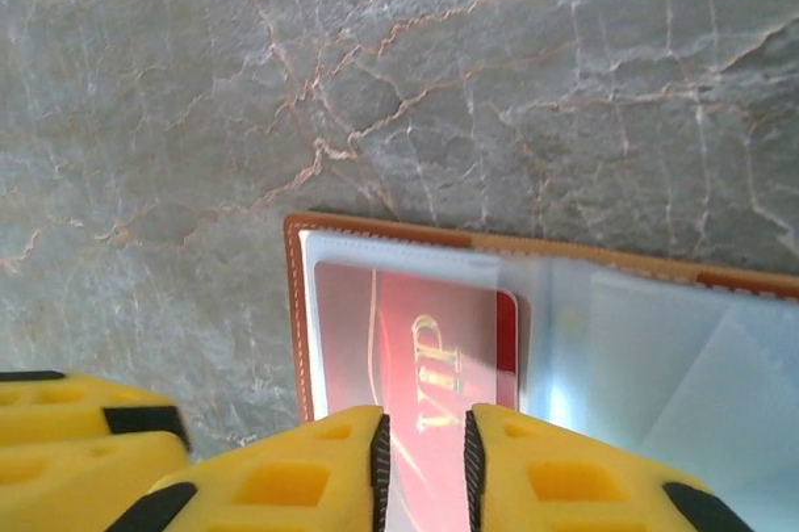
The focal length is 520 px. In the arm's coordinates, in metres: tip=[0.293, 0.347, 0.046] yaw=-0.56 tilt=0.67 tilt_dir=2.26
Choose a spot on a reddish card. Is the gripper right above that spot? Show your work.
Reddish card: pixel (422, 348)
Going straight down, the gripper lands at: (482, 381)
Offset right in the image ≈ -0.015 m
Offset up in the image ≈ 0.003 m
Image right, in the arm's axes = (cos(yaw), sin(yaw)) = (cos(-0.56), sin(-0.56)) = (0.847, -0.531)
Image up, in the arm's axes = (-sin(yaw), cos(yaw)) = (0.531, 0.847)
Move = offset right · image right + offset up · image up = -0.015 · (0.847, -0.531) + 0.003 · (0.531, 0.847) = (-0.011, 0.011) m
Target = tip + move = (0.293, 0.347) + (-0.011, 0.011) = (0.282, 0.358) m
Length of the move = √((-0.011)² + 0.011²) = 0.016 m
Lined up (within 0.02 m)? 0.016 < 0.02, so yes
